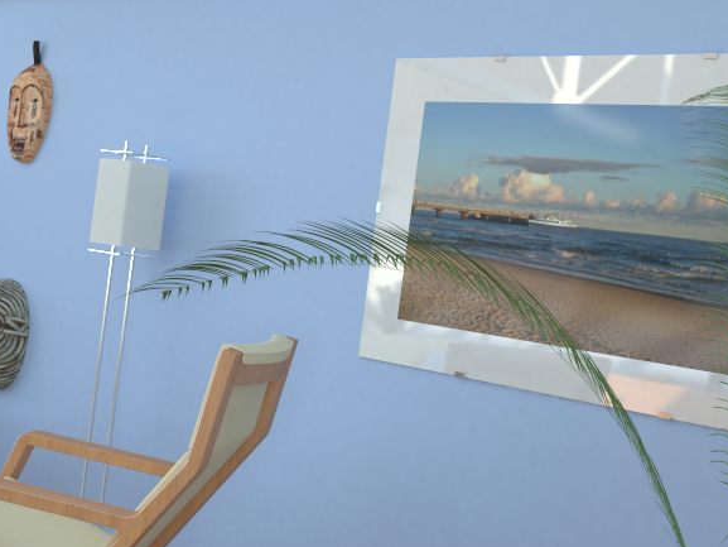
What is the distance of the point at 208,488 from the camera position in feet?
10.2

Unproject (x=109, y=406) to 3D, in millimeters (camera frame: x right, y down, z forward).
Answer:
(-963, 501, 4270)

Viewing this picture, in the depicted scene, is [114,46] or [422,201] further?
[114,46]

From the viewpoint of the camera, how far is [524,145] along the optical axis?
3.17 m

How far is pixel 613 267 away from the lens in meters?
2.96

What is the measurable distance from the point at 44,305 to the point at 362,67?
1805mm

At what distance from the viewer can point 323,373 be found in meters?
3.60

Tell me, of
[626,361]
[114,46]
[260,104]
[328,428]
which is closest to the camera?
[626,361]

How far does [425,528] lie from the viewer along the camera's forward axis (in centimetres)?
330

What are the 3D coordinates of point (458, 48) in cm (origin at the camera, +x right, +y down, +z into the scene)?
(28, -67, 335)

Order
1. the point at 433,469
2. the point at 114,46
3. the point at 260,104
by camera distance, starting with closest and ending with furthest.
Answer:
the point at 433,469 < the point at 260,104 < the point at 114,46

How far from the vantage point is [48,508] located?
8.55 ft

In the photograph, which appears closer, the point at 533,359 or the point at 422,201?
the point at 533,359

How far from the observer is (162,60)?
166 inches

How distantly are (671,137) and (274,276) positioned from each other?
146 cm

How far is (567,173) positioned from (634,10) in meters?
0.47

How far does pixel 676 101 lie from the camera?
9.45ft

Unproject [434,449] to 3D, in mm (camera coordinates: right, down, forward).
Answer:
(209, 517, 3303)

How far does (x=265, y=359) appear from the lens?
2714mm

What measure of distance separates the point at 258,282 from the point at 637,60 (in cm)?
151

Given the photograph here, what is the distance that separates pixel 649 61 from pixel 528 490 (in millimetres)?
1211

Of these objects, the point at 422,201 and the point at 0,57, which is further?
the point at 0,57

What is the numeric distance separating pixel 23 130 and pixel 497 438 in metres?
2.59
